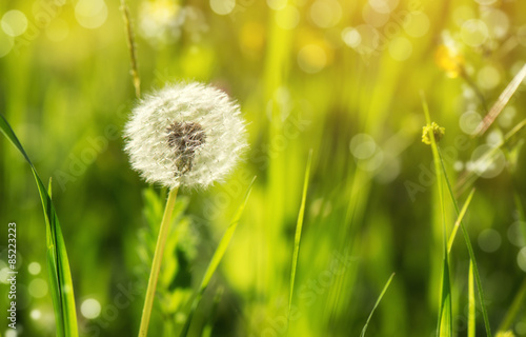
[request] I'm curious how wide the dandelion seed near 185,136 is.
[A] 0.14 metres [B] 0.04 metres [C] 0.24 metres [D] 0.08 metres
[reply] [B] 0.04 metres
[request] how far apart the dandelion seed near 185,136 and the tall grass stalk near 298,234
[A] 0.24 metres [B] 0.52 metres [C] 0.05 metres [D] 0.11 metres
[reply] [C] 0.05 metres
